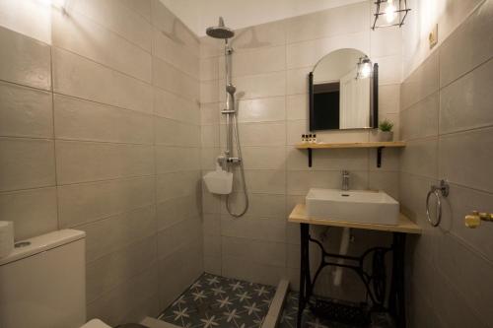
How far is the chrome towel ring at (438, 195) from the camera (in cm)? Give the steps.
Endpoints: (444, 179), (431, 226)
Physical size ≈ 22.2 cm
Apparent size = √((444 - 431)² + (226 - 179)²) = 49 px
Focal length ≈ 220 px
Distance = focal length · physical size / apparent size = 220 · 22.2 / 49 = 99.7 cm
